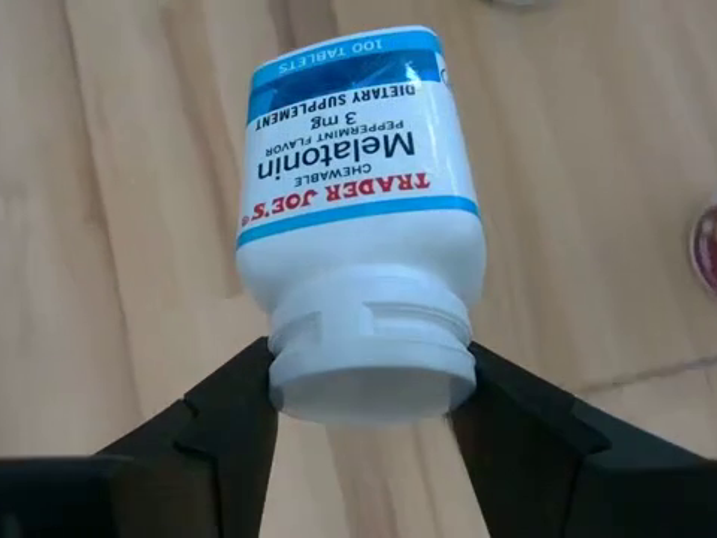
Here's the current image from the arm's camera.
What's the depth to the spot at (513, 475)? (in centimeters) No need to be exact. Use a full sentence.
The spot at (513, 475) is at a depth of 8 centimeters.
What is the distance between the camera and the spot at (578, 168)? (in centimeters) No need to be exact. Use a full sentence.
The z-distance from the camera to the spot at (578, 168) is 24 centimeters.
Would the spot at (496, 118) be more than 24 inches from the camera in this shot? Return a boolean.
False
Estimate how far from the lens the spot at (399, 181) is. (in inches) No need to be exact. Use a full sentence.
The camera sees the spot at (399, 181) at a depth of 4 inches.
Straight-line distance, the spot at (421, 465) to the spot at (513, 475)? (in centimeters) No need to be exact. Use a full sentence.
The estimated distance from the spot at (513, 475) to the spot at (421, 465) is 22 centimeters.
